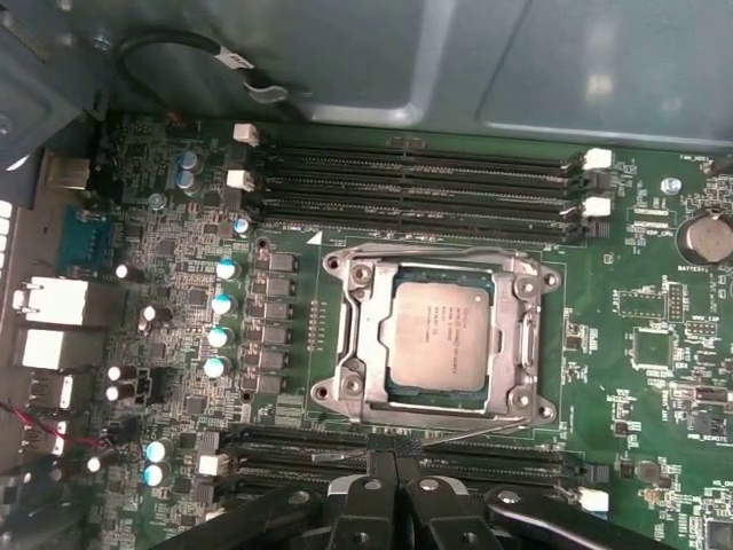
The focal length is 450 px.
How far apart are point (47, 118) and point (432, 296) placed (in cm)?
15.4

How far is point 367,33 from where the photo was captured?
15.2 centimetres

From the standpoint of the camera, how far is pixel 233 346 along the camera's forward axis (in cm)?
19.8

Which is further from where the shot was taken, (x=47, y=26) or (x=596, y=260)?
(x=596, y=260)

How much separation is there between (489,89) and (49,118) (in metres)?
0.157

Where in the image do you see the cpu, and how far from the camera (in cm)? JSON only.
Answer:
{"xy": [441, 332], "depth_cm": 18.9}

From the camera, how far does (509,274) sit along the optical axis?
0.192 metres

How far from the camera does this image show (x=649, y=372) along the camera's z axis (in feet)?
0.635

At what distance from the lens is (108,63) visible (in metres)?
0.166

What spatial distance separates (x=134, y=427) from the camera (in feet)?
0.633

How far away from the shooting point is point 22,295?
0.171 meters

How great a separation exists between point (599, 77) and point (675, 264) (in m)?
0.093

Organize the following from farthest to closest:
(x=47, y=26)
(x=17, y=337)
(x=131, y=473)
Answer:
(x=131, y=473) > (x=17, y=337) > (x=47, y=26)

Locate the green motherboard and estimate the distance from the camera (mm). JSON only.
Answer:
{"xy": [641, 345], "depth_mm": 195}

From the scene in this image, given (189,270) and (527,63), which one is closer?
(527,63)

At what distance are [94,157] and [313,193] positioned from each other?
10.1 centimetres

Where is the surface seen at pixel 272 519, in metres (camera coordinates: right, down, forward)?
(-0.020, 0.052, 0.098)

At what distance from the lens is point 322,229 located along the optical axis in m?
0.203

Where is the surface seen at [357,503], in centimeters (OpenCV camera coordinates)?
(-0.2, 4.9, 9.9)
